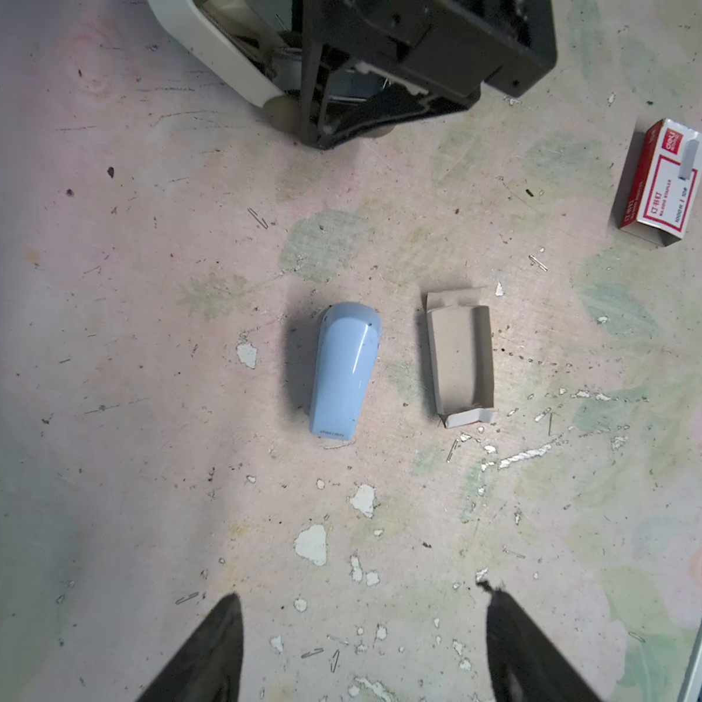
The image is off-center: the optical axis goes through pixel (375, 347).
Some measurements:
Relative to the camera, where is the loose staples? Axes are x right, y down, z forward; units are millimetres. (-52, -77, 196)
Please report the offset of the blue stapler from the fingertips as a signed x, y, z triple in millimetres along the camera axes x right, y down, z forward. (-8, -56, 76)
